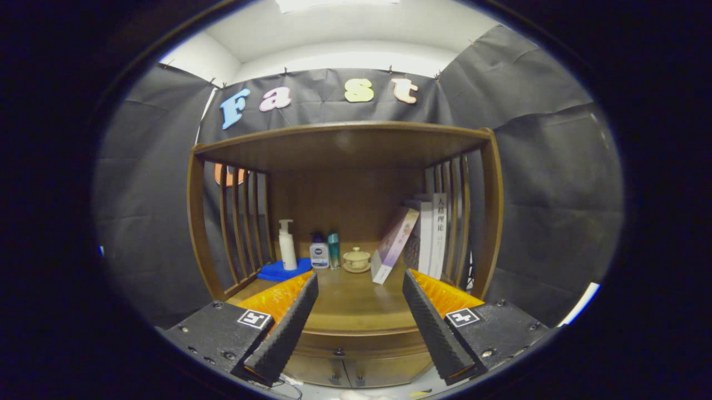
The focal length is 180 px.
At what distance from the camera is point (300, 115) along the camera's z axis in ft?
2.977

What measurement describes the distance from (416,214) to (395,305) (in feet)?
0.836

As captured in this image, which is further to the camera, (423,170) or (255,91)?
(255,91)

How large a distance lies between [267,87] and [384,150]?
120.8 cm

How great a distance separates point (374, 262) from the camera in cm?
51.3

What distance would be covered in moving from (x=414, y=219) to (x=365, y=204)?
7.71 inches

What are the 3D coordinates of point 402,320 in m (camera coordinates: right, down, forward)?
(0.081, 0.263, 0.268)

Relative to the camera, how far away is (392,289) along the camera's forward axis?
404mm

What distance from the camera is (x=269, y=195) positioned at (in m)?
0.563

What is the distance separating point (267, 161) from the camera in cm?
38.2

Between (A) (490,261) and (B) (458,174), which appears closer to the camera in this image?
(A) (490,261)

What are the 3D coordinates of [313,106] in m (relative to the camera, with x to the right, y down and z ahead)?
(-0.292, -0.678, 0.918)

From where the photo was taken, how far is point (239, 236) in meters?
0.378

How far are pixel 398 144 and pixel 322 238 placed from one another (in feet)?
1.322

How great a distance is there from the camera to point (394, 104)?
96.6 cm

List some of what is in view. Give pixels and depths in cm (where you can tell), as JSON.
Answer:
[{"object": "pump bottle", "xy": [287, 244], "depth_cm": 50.2}, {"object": "lidded cup", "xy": [356, 259], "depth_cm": 50.1}, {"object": "closed drawer", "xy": [339, 351]}, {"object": "slatted wooden cabinet", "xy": [345, 166]}]

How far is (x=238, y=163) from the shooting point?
1.175ft

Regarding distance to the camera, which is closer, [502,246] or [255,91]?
[502,246]
